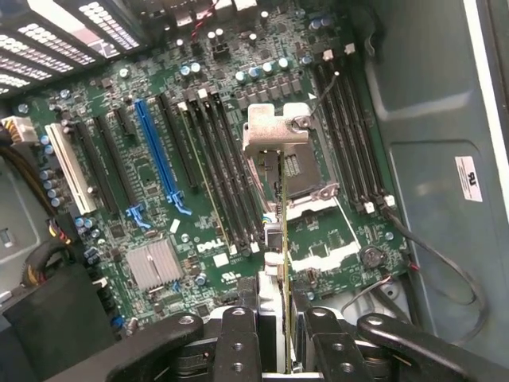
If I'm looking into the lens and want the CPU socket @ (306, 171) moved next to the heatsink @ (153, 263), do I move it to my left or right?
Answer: right
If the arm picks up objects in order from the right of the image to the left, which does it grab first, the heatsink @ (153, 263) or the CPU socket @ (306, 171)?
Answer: the CPU socket
